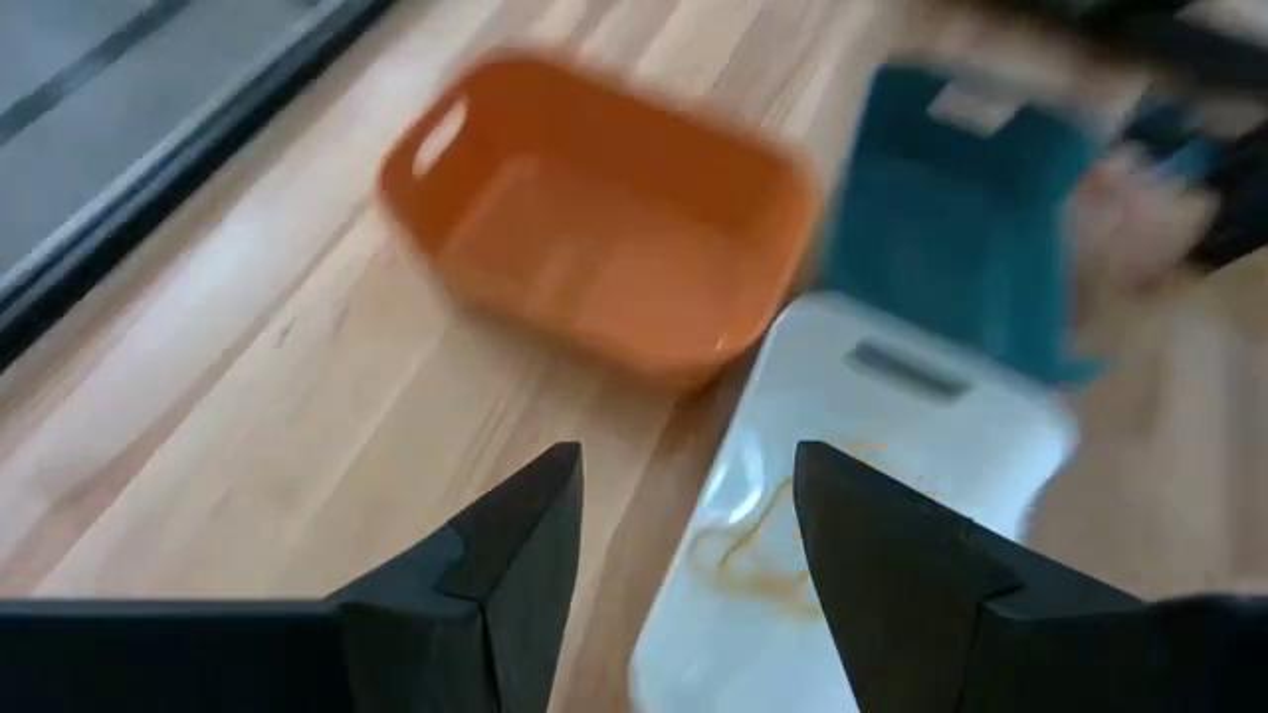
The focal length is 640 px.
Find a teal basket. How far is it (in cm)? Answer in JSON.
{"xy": [944, 254], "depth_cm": 42.5}
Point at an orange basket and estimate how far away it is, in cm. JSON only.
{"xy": [605, 214], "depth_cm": 41.0}
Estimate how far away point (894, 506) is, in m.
0.079
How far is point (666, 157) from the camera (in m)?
0.384
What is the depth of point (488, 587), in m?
0.060
